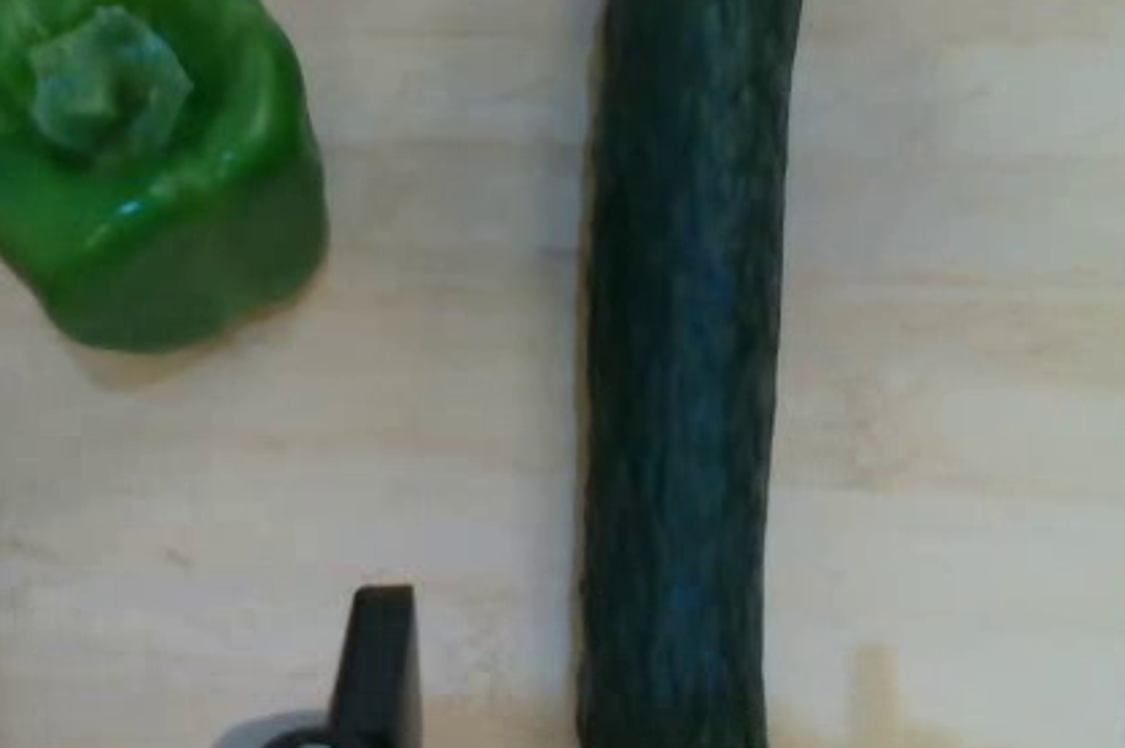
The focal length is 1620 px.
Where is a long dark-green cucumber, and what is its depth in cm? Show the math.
Position in the image: (690, 324)
Opposite edges: (581, 296), (778, 304)
Span in the image = √((778 - 581)² + (304 - 296)²) = 197 px
True span ≈ 3.8 cm
Depth = focal length × true span / span in the image = 1620 × 3.8 / 197 = 31.2 cm
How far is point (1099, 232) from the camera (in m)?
0.335
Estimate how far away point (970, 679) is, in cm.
32.0
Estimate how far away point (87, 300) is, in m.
0.287
